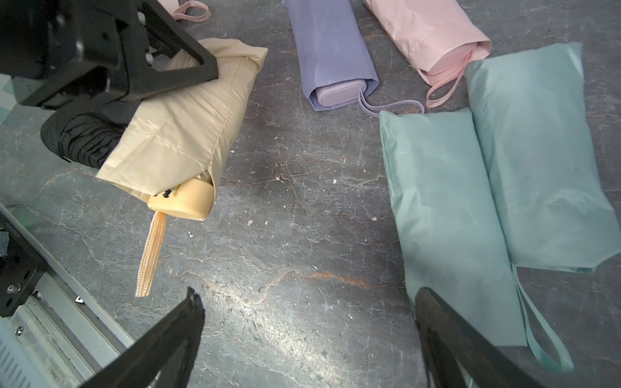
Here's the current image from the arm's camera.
Scanning the photo bottom row first and moving up, which gets encountered later, the beige sleeve located at column 181, row 113 or the beige umbrella located at column 183, row 202?
(A) the beige sleeve
(B) the beige umbrella
A
Which direction, left or right, would a camera pan that heads toward the beige umbrella located at column 183, row 202?
(A) left
(B) right
A
